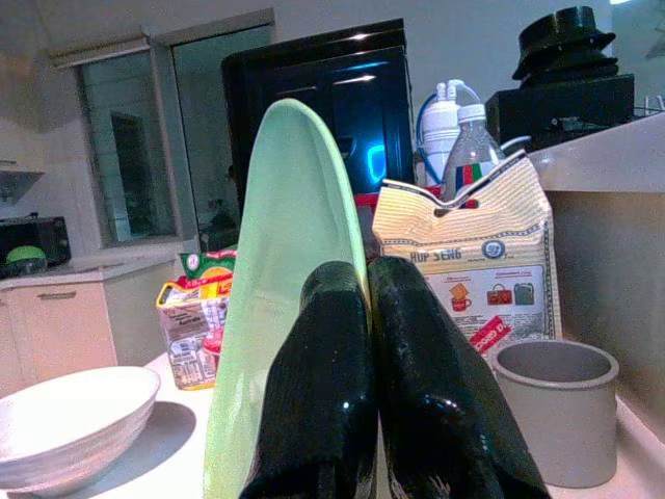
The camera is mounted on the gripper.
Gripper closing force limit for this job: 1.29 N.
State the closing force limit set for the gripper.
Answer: 1.29 N
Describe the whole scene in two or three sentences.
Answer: Two glossy black gripper fingers hold a pale green dish upright by its edge above a white surface in a kitchen-like room. A white bowl, some colourful food packaging, a Hup Seng bag, a clear bottle and a grey cup are arranged around it. Behind them are cabinets, a window, a large dark panel and a black hat resting on a black box.
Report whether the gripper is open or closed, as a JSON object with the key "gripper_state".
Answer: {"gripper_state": "closed"}
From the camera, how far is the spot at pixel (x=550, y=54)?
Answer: roughly 86.8 centimeters
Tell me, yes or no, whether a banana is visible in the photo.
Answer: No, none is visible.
